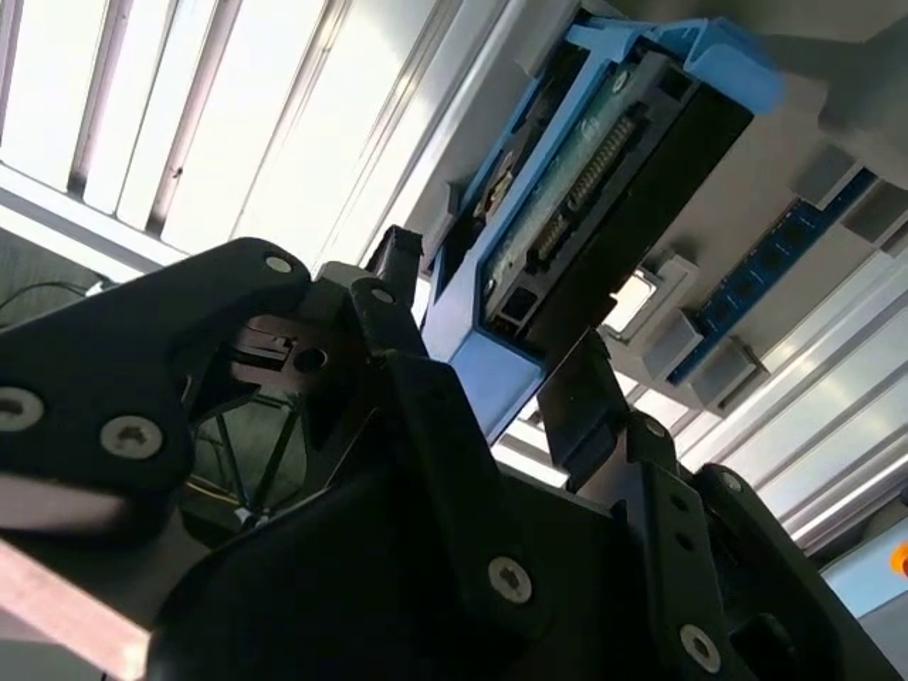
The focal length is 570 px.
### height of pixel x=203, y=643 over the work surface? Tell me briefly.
Pixel x=203, y=643 is 9.6 inches above the work surface.

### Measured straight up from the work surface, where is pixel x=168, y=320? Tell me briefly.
Measured up from the work surface, pixel x=168, y=320 is at 8.1 inches.

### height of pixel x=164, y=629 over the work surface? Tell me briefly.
Pixel x=164, y=629 is 9.6 inches above the work surface.

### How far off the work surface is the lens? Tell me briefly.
The camera is 10.7 inches above the work surface.

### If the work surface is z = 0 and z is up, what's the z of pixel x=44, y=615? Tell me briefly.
Relative to the work surface, the height of pixel x=44, y=615 is 9.4 inches.

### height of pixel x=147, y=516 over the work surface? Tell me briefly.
Relative to the work surface, the height of pixel x=147, y=516 is 9.2 inches.

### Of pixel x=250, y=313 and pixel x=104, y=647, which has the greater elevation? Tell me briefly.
The one that's higher is pixel x=104, y=647.

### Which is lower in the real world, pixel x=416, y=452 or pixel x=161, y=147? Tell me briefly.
The one that's lower is pixel x=161, y=147.

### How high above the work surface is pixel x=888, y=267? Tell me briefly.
Measured up from the work surface, pixel x=888, y=267 is at 0.0 inches.

